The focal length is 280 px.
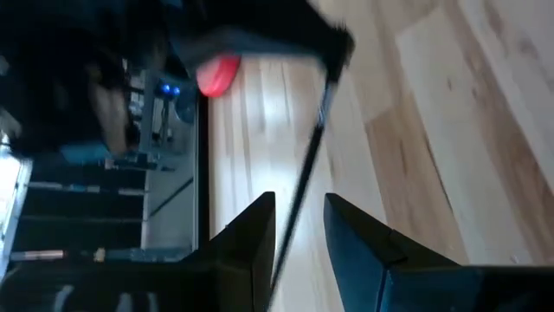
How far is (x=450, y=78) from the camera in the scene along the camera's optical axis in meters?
0.168

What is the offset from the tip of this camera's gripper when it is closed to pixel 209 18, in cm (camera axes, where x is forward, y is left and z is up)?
(0.0, 3.7, 7.4)

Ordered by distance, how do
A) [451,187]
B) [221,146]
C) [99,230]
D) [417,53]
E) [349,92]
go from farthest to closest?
[99,230] → [221,146] → [349,92] → [417,53] → [451,187]

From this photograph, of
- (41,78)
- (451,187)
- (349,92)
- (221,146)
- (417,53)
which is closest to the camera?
(41,78)

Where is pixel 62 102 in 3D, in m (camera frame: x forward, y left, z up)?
(0.100, 0.078, 0.020)

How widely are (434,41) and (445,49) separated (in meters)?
0.011

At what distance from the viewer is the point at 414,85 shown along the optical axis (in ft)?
0.615

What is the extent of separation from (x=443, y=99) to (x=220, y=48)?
5.29 inches

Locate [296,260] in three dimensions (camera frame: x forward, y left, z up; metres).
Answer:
(0.260, -0.016, -0.094)

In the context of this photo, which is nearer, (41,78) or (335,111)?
(41,78)

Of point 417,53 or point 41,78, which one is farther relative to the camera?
point 417,53

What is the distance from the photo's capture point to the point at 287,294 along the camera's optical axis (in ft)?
0.864

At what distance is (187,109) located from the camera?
1.865 ft

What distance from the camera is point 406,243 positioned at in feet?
0.221

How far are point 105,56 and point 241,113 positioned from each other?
29.7 centimetres

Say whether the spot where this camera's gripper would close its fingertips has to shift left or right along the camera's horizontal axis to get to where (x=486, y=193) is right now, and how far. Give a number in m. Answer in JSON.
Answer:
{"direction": "right", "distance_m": 0.097}

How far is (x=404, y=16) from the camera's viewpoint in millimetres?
202

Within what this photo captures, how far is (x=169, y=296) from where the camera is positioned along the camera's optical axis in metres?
0.035

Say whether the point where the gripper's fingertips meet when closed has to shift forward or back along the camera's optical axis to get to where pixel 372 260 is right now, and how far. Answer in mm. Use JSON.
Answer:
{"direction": "back", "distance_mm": 44}

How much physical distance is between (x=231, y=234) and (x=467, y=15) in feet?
0.616

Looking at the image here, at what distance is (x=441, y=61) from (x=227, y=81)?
340mm

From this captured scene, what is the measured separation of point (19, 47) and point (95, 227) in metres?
3.174

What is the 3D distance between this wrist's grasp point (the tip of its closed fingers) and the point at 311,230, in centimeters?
14.9

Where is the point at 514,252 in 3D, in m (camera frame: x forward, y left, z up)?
(0.131, -0.111, -0.044)

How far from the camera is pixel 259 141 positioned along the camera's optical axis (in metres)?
0.355

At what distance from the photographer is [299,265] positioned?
25.5 centimetres

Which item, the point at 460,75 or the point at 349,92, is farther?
the point at 349,92
